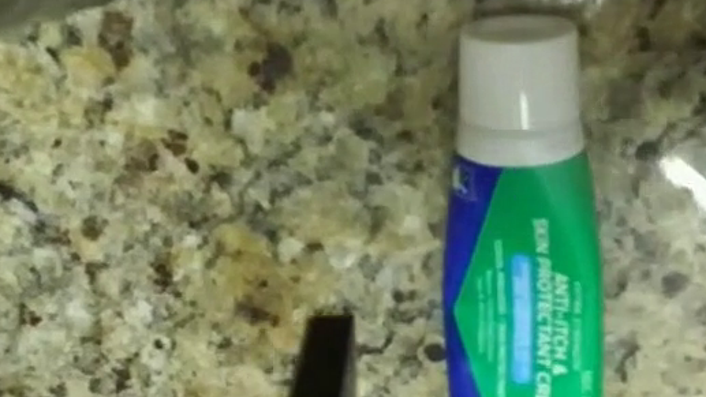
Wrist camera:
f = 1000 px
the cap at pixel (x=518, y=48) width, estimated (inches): 0.9
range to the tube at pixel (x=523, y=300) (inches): 8.0
